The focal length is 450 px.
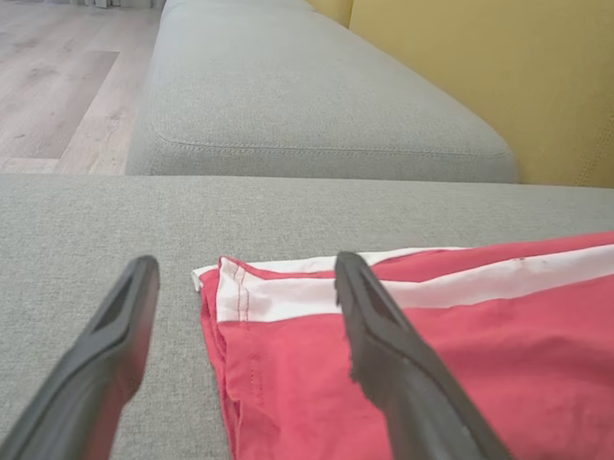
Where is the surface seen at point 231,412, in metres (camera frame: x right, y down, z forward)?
(-0.033, 0.081, 0.194)

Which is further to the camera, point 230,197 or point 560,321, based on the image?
point 230,197

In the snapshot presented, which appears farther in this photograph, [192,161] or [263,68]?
[263,68]

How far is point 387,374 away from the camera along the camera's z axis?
8.2 cm

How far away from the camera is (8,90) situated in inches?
59.46

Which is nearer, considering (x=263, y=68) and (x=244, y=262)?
(x=244, y=262)

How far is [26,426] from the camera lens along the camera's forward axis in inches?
2.27

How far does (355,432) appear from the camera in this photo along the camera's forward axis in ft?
0.621

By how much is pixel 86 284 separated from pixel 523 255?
0.255 metres

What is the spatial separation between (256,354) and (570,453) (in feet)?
0.456

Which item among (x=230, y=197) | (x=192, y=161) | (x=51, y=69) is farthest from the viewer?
(x=51, y=69)

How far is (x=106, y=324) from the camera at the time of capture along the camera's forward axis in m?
0.080

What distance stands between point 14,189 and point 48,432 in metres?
0.369

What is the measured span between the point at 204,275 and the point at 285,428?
0.325 feet

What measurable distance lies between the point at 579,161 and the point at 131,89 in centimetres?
153.7

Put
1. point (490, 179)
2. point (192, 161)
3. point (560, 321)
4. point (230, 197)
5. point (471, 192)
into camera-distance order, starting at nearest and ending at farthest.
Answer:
point (560, 321), point (230, 197), point (471, 192), point (192, 161), point (490, 179)

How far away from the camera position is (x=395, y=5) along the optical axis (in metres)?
1.196

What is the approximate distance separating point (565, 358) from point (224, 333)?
16.0 centimetres

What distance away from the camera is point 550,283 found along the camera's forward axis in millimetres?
260

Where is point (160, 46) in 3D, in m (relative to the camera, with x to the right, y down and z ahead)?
(-0.334, -0.423, 0.984)

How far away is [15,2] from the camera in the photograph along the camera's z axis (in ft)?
9.568

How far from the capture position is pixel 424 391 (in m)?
0.073

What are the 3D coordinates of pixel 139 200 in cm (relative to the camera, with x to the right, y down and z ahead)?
(-13.9, -2.4, 35.7)
